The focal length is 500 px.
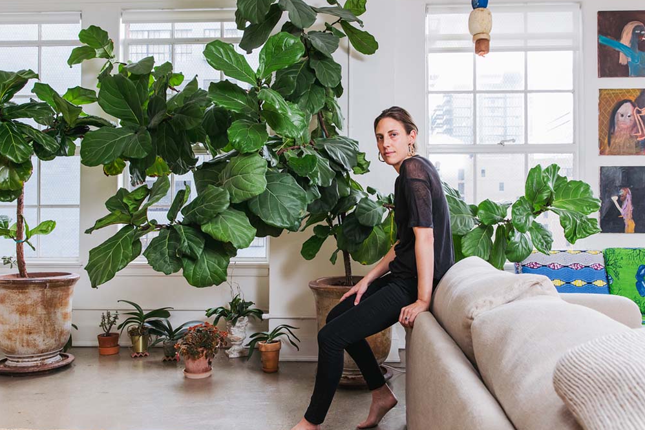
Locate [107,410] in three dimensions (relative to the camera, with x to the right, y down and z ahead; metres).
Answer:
(-1.08, 0.98, 2.56)

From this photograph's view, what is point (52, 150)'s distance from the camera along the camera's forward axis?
3120 millimetres

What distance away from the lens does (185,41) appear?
4058 millimetres

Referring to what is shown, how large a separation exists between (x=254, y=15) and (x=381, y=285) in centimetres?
180

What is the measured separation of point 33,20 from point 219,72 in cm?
157

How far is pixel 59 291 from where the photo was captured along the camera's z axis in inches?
130

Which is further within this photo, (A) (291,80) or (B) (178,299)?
(B) (178,299)

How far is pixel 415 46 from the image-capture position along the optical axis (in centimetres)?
380

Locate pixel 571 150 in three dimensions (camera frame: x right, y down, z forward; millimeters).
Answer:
(1889, -487, 3785)

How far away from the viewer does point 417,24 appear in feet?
12.5

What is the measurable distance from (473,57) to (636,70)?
3.86ft

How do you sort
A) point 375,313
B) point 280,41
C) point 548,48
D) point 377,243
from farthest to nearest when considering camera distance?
point 548,48 > point 377,243 > point 280,41 > point 375,313

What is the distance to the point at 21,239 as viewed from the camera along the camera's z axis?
3366 millimetres

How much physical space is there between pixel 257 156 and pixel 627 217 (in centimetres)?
286

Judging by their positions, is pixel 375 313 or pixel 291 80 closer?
pixel 375 313

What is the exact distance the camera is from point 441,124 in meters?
3.88

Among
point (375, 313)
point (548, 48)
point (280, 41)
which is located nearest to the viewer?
point (375, 313)

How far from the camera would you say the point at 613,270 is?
3.29 m

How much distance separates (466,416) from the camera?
845mm

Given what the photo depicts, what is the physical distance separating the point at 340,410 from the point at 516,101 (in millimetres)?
2671

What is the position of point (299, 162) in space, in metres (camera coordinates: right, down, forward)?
(-0.12, -0.28, 2.65)

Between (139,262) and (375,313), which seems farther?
(139,262)

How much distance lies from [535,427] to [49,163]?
4320mm
